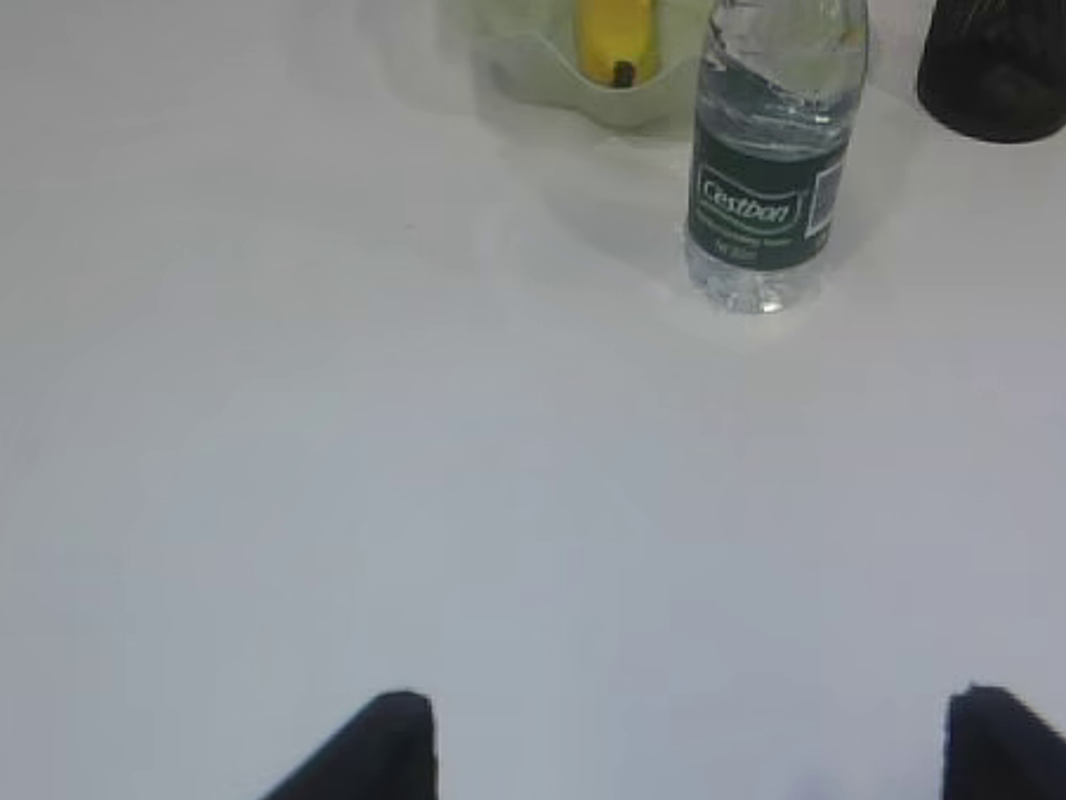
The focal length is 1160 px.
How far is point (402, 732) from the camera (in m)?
0.10
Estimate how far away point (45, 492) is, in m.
0.41
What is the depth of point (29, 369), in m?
0.44
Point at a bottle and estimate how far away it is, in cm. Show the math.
Pixel: (774, 142)
Opposite edges: (694, 116), (851, 131)
Apparent size = √((851 − 694)² + (131 − 116)²) = 158 px
Actual size ≈ 5.8 cm
Distance from the camera = focal length × actual size ÷ apparent size = 1160 × 5.8 ÷ 158 = 42.6 cm
